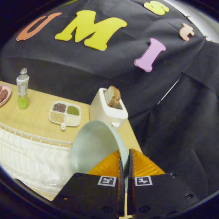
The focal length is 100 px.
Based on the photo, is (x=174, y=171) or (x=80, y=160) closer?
(x=80, y=160)

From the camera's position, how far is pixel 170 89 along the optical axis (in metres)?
0.772

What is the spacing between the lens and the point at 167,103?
2.480 feet

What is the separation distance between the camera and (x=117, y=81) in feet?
2.152

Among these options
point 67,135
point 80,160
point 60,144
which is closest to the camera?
point 80,160

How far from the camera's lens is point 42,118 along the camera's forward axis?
39.7cm

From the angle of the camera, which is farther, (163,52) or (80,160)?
(163,52)

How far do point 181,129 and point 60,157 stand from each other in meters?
0.772

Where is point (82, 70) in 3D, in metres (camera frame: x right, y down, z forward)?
(-0.176, -0.270, 0.544)

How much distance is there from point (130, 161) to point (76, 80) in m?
0.606

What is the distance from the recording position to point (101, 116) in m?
0.415

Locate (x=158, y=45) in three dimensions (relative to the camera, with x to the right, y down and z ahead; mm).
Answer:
(315, -529, 482)

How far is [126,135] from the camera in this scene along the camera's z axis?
22.06 inches

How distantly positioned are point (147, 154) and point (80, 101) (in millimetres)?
777

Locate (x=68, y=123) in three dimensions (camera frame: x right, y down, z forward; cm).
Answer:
(-20.4, 7.5, 44.9)

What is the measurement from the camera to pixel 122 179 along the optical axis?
0.220 feet

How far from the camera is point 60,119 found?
438 millimetres

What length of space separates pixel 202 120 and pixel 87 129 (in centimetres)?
70.3

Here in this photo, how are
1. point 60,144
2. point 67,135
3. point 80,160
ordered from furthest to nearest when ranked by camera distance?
point 67,135 > point 60,144 > point 80,160

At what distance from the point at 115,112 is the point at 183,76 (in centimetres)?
76.1

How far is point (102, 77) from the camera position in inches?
24.11

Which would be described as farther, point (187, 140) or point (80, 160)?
point (187, 140)

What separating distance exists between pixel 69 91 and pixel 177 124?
0.840 m
